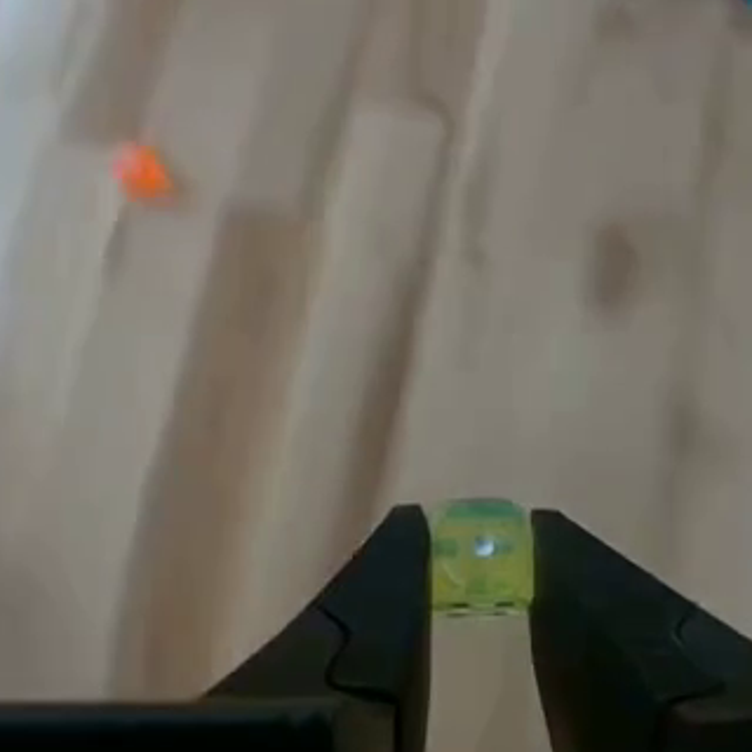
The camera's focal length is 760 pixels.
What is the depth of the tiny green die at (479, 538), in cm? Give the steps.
Actual size: about 1.5 cm
Opposite edges: (478, 498), (483, 613)
Apparent size = sqrt((483 - 478)^2 + (613 - 498)^2) = 115 px
Depth = focal length * actual size / apparent size = 760 * 1.5 / 115 = 9.9 cm
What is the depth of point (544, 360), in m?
0.28
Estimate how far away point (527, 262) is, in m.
0.29
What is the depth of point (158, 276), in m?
0.31
